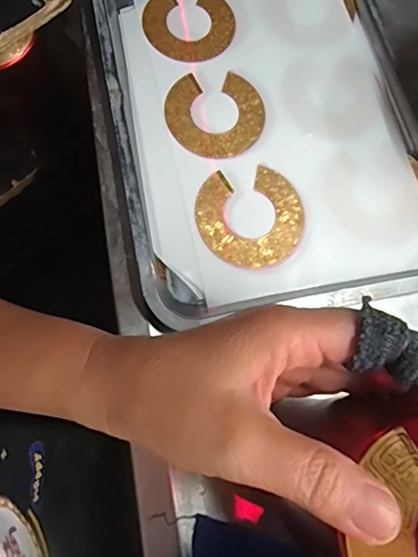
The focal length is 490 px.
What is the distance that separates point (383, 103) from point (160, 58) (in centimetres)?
19.8

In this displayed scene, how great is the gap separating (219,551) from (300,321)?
0.20 m

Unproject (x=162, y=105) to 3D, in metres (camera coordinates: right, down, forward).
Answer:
(-0.039, -0.147, 0.391)

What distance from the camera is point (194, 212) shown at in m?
0.38

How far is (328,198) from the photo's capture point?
1.312 ft

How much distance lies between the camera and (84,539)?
0.36 m

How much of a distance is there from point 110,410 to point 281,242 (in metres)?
0.21

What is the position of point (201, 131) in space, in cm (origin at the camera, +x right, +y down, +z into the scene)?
(-0.6, -12.5, 39.7)

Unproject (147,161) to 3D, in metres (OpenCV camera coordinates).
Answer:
(-0.049, -0.093, 0.372)

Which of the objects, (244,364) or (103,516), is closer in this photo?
(244,364)

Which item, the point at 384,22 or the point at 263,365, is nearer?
the point at 263,365

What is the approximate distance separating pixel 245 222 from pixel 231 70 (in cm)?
14.0

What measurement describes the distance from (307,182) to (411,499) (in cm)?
25.4

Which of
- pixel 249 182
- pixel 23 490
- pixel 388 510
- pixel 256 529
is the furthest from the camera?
pixel 249 182

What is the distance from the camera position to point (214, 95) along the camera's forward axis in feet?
1.32

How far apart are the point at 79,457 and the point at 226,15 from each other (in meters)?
0.38

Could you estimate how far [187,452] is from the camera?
0.644 feet

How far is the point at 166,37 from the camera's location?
16.00 inches

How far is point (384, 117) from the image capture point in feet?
1.35

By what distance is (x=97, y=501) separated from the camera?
36.4 cm

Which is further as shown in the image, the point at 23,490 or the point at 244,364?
the point at 23,490

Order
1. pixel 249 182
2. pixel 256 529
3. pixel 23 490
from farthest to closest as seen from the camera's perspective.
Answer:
pixel 249 182, pixel 256 529, pixel 23 490

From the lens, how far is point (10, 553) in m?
0.26
